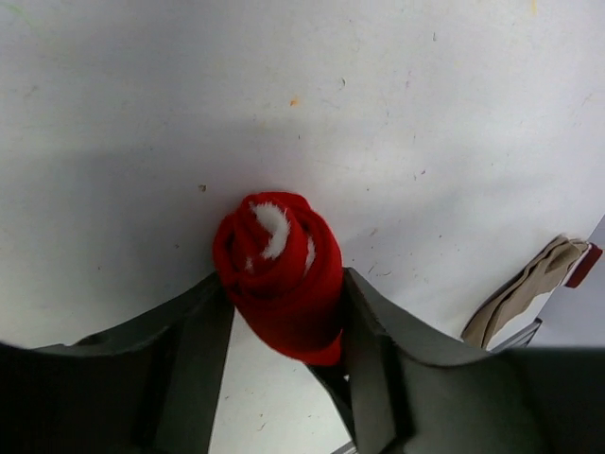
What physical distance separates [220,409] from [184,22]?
0.603ft

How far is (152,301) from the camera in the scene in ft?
0.45

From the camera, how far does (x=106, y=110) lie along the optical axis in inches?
3.79

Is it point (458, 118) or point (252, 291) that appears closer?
point (252, 291)

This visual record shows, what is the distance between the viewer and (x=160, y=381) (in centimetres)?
7.2

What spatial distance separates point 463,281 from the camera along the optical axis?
315mm

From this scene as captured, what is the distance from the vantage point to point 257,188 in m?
0.14

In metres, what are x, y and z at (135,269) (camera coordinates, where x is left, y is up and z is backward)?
(0.056, -0.013, -0.125)

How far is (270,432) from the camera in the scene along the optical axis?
249 mm

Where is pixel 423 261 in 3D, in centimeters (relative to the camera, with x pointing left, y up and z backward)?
(-8.4, -2.2, -25.2)

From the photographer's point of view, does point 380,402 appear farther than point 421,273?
No

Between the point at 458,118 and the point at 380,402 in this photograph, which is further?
the point at 458,118

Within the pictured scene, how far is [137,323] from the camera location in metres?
0.09

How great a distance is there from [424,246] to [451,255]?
0.05 metres

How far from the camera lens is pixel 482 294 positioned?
36.6 cm

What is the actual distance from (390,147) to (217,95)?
0.09 metres

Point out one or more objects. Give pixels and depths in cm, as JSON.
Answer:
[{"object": "rolled-up red sock", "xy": [279, 260], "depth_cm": 11.8}]

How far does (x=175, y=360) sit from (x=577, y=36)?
27.6cm
